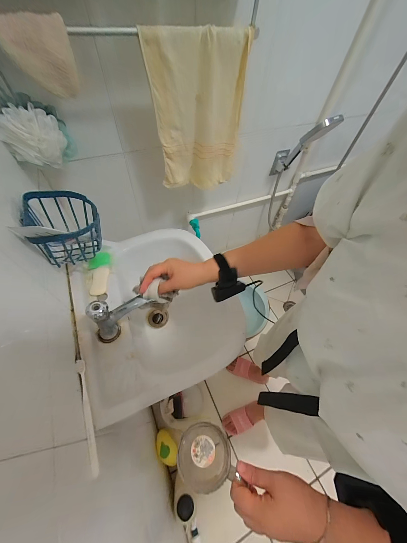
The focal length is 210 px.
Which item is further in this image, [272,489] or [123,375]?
[123,375]

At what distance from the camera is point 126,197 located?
0.831 metres

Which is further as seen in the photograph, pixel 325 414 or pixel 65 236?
pixel 65 236

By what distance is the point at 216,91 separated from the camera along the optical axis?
55.3 cm

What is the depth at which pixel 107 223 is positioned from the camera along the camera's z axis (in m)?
0.874

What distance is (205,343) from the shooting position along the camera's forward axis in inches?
20.35

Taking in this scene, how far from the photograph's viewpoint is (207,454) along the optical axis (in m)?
0.293

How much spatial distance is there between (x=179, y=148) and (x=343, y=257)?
1.947ft

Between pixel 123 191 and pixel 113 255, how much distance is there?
326 millimetres

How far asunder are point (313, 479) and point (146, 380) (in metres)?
1.088

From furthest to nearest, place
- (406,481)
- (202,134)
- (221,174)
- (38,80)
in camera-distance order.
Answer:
(221,174)
(202,134)
(38,80)
(406,481)

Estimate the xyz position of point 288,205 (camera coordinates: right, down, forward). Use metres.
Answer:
(0.509, -0.396, 1.231)

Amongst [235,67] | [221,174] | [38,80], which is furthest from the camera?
[221,174]

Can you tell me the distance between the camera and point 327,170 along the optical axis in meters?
1.150

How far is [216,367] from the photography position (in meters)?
0.467

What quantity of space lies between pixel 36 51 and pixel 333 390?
0.707 meters

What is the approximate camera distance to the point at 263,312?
4.073 feet

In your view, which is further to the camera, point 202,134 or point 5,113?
point 202,134

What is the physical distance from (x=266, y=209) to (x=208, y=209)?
1.373ft

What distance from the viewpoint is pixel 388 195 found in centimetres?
19.9

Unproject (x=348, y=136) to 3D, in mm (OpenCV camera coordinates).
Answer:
(712, -664, 1009)

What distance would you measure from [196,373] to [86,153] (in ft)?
2.289

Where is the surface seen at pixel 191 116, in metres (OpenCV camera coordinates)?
(-0.035, -0.456, 0.604)
